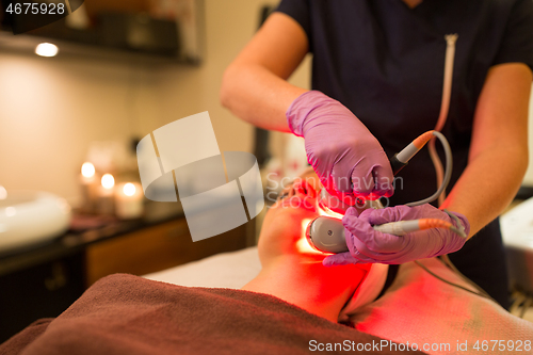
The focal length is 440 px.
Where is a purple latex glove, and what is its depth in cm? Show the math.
Pixel: (396, 244)
Opposite edges: (324, 259), (469, 229)
Size in the image = √((469 - 324)² + (259 - 229)²) = 148 px
Physical size ≈ 19.0 cm
Depth = focal length × physical size / size in the image = 440 × 19.0 / 148 = 56.5 cm
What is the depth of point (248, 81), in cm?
76.1
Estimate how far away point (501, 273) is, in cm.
81.8
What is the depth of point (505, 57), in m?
0.791
